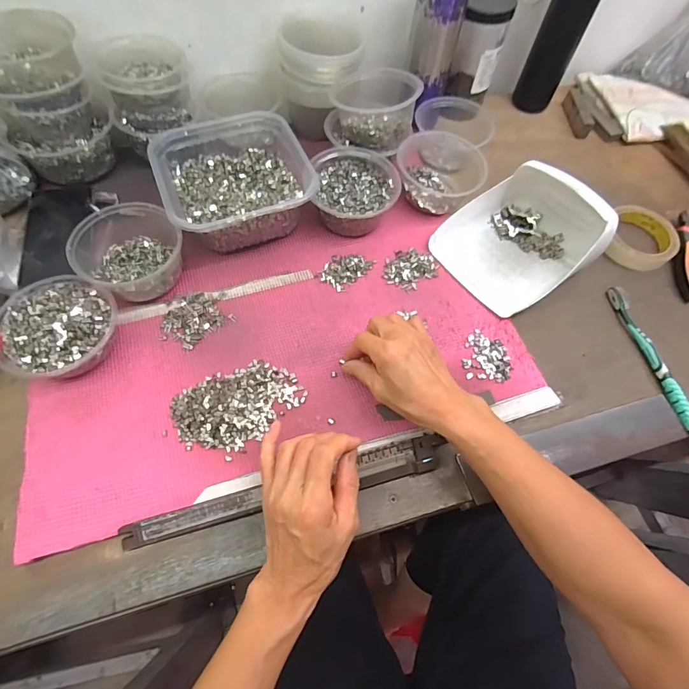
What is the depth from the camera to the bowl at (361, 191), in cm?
51.9
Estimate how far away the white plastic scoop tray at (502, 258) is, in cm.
48.7
